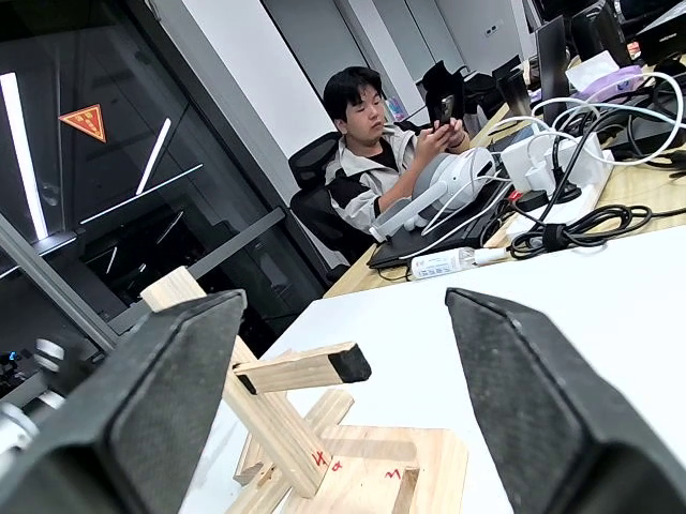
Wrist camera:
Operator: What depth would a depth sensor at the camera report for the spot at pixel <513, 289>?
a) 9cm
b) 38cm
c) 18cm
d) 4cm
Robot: b
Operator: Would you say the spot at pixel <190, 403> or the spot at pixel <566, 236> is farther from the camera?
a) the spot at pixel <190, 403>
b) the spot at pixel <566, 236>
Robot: b
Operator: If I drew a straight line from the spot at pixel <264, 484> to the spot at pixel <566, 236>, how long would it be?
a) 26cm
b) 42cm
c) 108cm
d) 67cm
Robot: b
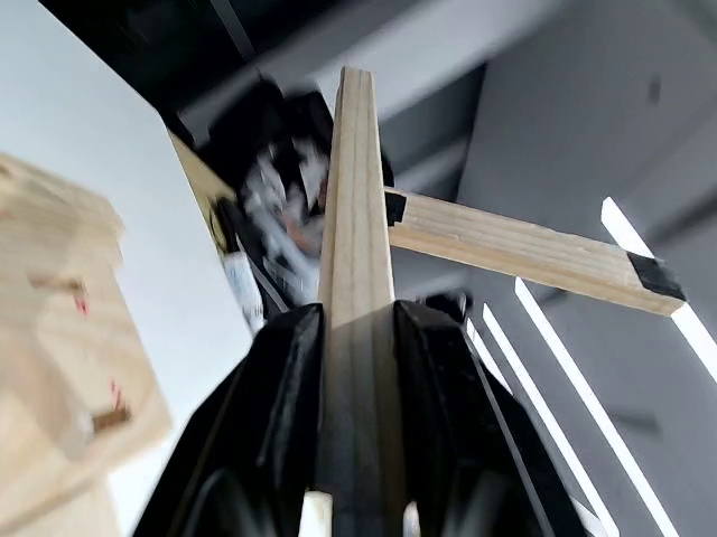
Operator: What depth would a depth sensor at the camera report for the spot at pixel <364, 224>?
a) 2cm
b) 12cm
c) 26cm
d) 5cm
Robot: b
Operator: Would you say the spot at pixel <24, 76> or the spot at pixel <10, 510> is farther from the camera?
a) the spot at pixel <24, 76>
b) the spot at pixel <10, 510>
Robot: a
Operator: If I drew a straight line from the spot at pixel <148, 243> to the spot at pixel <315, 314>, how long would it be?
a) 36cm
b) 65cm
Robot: a
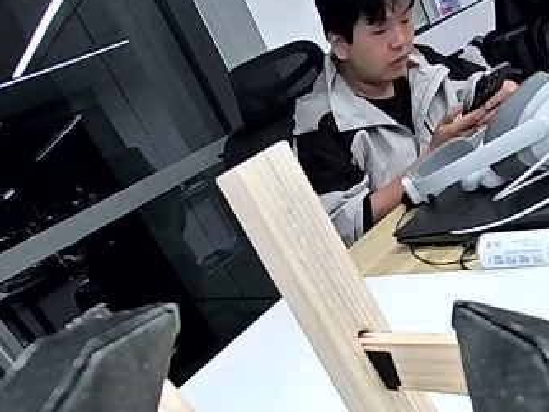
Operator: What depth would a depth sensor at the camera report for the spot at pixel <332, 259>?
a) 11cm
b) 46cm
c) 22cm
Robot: c
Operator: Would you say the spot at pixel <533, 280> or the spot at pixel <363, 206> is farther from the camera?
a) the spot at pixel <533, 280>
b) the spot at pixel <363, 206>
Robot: b
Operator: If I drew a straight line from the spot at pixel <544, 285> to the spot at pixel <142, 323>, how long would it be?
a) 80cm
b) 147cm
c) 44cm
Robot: c
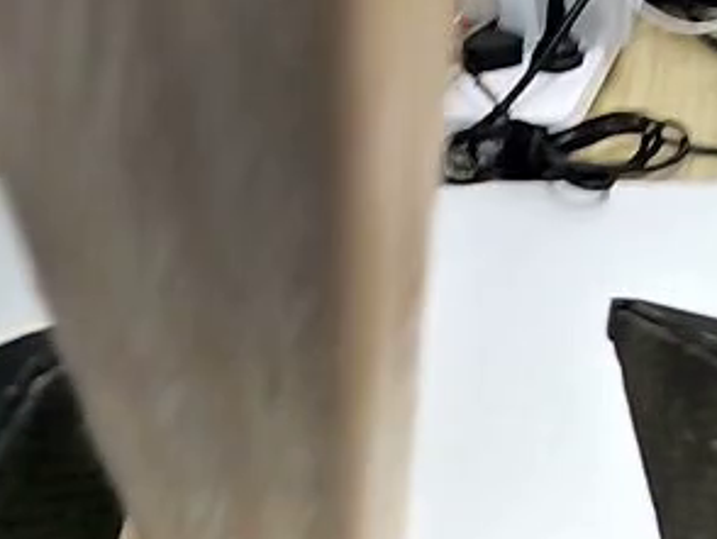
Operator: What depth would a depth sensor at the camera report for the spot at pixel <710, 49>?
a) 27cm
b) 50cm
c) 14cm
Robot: b
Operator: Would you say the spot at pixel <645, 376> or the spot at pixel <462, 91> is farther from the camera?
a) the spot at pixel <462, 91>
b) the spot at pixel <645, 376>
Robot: a
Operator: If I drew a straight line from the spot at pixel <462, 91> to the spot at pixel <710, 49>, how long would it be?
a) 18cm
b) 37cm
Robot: a
